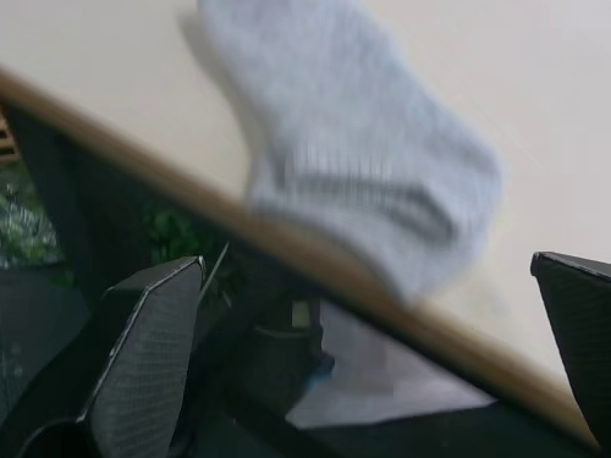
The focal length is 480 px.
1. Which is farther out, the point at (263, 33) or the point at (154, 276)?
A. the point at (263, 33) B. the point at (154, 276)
A
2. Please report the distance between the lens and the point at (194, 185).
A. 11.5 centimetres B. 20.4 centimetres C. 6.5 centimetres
B
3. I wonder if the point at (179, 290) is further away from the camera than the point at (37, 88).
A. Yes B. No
B
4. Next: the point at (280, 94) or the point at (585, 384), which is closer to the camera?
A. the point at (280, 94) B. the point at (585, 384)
B
